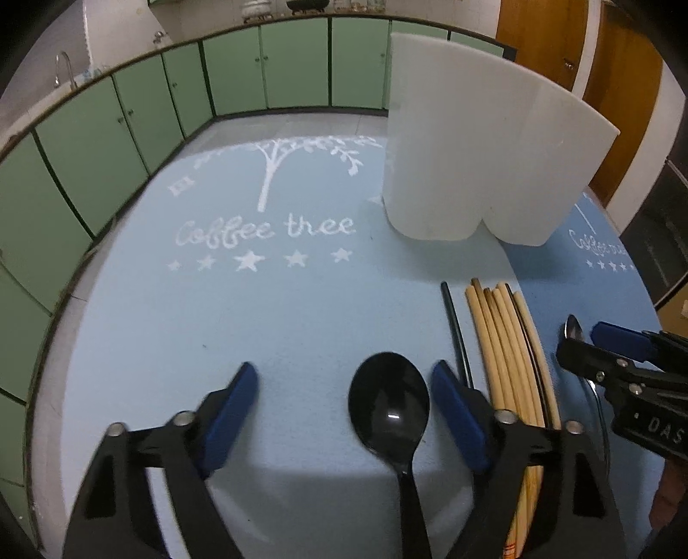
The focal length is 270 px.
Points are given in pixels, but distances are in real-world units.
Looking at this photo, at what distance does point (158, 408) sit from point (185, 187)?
193 mm

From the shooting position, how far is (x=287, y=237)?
164 mm

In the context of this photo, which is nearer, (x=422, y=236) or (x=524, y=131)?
(x=524, y=131)

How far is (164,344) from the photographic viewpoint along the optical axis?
0.122m

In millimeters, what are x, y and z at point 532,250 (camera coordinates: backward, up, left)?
(-167, 33, -148)

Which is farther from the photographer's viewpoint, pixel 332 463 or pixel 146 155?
pixel 146 155

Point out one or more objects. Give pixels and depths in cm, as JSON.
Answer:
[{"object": "black spoon", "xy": [389, 408], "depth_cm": 9.6}, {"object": "white two-compartment holder", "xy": [477, 158], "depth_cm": 10.7}, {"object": "black stick", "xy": [455, 331], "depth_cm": 13.0}]

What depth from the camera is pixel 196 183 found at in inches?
7.93

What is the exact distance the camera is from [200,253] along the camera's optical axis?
157 mm

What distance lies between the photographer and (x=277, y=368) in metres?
0.120

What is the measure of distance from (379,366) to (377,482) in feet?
0.174

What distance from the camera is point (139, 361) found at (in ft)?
0.379

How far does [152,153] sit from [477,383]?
5.625 ft

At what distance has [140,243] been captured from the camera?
0.539 feet

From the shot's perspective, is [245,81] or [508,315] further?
[245,81]

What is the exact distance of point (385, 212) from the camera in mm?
179

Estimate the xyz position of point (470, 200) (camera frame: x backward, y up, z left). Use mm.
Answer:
(-135, 54, -74)

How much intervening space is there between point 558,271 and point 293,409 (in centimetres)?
21.0
